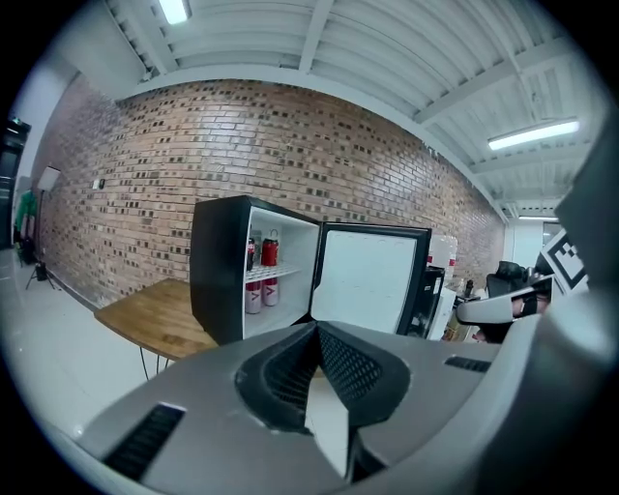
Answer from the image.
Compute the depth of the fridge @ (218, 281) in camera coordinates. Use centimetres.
35.6 cm.

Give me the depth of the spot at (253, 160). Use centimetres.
92.6 cm.

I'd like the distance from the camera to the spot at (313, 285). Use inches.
25.8 in.

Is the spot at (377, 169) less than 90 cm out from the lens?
Nope.

